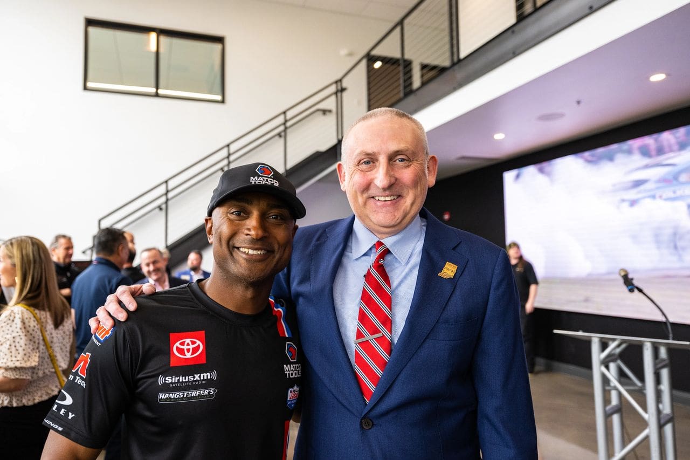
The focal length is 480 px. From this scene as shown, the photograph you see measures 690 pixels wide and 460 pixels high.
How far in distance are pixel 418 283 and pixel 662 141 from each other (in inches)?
213

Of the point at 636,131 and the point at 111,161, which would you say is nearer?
the point at 636,131

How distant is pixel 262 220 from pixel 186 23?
891 centimetres

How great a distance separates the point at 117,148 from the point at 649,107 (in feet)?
26.3

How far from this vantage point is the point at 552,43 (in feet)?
13.6

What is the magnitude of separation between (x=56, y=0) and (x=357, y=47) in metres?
5.56

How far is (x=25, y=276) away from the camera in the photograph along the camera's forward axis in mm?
2467

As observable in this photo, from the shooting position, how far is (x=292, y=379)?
141 cm

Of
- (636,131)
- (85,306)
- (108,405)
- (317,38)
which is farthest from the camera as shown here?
(317,38)

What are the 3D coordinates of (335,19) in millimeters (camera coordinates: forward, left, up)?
(10055, 209, 4399)

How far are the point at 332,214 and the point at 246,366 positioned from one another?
27.7 feet

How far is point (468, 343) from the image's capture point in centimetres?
140

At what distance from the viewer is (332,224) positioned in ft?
5.76

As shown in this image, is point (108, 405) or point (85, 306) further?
point (85, 306)

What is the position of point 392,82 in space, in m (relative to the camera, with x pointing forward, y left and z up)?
(10.39, -1.02, 3.18)

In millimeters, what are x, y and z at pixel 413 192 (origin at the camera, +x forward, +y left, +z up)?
(1541, -220, 121)

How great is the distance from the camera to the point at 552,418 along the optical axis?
195 inches

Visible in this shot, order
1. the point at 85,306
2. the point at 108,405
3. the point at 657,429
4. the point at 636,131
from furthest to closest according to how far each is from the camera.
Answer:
the point at 636,131
the point at 85,306
the point at 657,429
the point at 108,405

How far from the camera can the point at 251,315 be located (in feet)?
4.59

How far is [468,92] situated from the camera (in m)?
5.24

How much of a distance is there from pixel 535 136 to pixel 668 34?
9.93 feet

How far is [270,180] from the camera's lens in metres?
1.37
